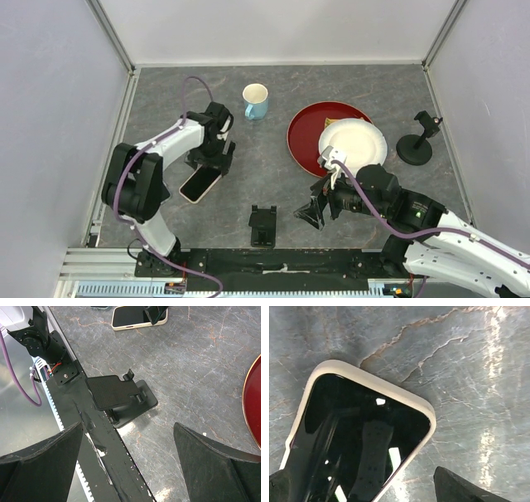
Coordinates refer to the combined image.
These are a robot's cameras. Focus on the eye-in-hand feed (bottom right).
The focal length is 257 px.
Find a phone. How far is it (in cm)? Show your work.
Position in the image: (358, 451)
Opposite edges: (292, 428), (394, 476)
Apparent size = √((394 - 292)² + (476 - 428)²) = 113 px
True size ≈ 7.5 cm
Distance = focal length · true size / apparent size = 257 · 7.5 / 113 = 17.1 cm
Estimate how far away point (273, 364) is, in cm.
14.0
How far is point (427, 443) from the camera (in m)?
0.167
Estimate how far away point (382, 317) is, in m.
0.119
